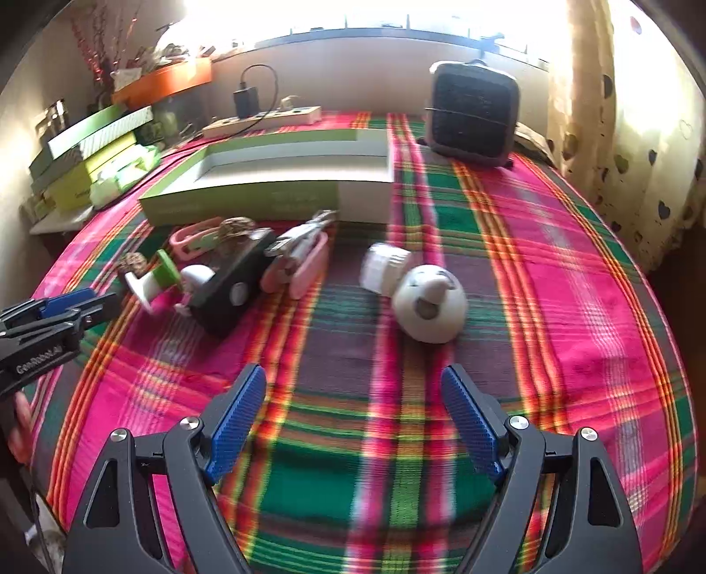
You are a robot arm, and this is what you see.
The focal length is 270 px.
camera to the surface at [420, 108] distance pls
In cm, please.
49.8
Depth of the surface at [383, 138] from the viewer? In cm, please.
27.0
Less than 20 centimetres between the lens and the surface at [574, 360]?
Yep.
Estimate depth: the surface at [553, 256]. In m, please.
0.177
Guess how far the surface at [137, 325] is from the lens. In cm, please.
14.3
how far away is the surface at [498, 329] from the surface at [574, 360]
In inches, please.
2.2
